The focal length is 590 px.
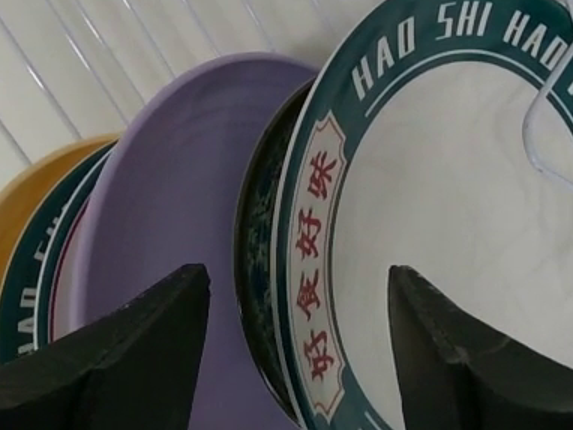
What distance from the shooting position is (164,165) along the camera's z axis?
0.174m

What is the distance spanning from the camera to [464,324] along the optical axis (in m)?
0.099

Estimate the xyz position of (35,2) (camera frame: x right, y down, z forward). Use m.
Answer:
(-0.145, -0.123, 0.344)

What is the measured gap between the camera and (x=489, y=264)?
0.646 feet

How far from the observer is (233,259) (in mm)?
186

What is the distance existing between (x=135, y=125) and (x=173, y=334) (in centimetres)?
7.6

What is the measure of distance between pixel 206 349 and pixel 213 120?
0.239 feet

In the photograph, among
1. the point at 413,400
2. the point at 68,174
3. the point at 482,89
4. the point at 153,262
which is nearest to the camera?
the point at 413,400

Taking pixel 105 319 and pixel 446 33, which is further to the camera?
pixel 446 33

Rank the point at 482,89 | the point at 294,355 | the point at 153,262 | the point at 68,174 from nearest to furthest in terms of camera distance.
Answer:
the point at 294,355 → the point at 153,262 → the point at 482,89 → the point at 68,174

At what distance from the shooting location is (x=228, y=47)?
30.2 centimetres

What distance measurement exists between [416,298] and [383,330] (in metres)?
0.057

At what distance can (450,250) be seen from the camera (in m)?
0.186

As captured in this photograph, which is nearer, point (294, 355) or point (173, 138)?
point (294, 355)

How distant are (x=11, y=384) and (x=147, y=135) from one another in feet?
0.336

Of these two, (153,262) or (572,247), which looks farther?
(572,247)

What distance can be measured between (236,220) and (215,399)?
0.054m

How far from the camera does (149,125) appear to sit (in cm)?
17.0

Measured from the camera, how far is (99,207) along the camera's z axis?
0.155 m

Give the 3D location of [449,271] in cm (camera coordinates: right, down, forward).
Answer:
(5.2, 1.8, 18.6)

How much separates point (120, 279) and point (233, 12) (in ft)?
0.584

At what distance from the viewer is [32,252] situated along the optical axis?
0.233 m

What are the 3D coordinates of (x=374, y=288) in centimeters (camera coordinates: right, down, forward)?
(2.5, 2.1, 16.6)
